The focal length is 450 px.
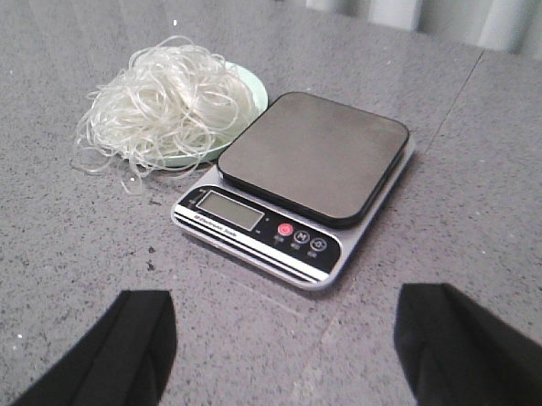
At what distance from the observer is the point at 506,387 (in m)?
0.07

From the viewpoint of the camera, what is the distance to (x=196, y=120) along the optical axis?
420mm

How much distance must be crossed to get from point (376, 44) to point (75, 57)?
0.41m

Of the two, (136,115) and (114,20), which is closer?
(136,115)

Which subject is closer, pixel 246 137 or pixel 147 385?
pixel 147 385

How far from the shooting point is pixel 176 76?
42.4 cm

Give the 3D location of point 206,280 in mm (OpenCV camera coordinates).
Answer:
(-51, 61, 353)

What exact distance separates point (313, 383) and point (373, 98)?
1.131ft

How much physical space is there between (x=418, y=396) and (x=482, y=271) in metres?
0.30

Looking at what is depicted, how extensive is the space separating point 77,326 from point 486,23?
1.986 ft

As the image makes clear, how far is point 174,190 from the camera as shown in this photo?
42.2 centimetres

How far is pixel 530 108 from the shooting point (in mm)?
507

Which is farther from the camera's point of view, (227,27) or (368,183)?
(227,27)

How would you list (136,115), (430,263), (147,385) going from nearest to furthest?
(147,385) < (430,263) < (136,115)

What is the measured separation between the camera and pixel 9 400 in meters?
0.29

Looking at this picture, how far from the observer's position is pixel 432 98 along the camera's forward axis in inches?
20.58

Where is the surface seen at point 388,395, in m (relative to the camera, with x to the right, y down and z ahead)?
(0.075, 0.123, 0.290)

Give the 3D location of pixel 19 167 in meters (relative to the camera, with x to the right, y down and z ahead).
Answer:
(-0.247, -0.035, 0.449)

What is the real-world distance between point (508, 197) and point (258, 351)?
26.8 centimetres

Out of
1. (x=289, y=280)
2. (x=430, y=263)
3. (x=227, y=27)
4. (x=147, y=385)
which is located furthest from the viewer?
(x=227, y=27)

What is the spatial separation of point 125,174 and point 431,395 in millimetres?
399

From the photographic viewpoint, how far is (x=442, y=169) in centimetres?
43.8

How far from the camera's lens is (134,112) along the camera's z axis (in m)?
0.41
